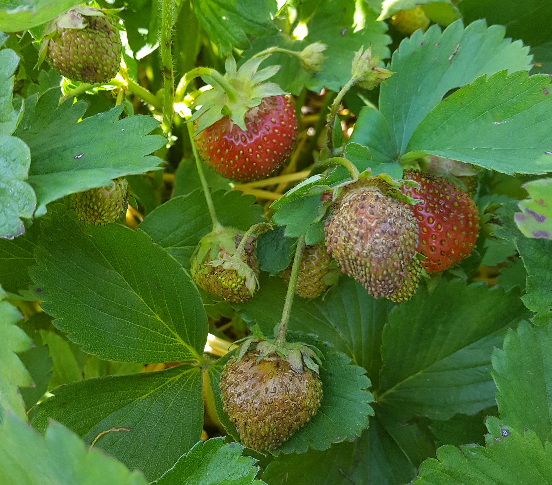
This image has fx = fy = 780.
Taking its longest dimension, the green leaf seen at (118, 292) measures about 0.058 meters.
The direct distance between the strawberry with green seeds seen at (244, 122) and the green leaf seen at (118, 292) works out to 0.064 meters.
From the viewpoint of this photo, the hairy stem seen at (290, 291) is 0.220 meters away.
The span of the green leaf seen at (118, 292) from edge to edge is 0.038 meters.
